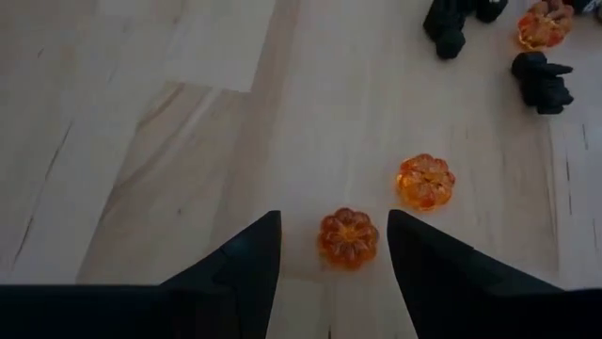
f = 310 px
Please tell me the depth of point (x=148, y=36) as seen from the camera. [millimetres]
157 millimetres
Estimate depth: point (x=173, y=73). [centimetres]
14.9 centimetres
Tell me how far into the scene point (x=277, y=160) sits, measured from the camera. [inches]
5.3 inches
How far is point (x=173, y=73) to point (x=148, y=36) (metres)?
0.029 metres
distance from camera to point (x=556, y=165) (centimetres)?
13.9 centimetres
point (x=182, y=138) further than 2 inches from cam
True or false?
true
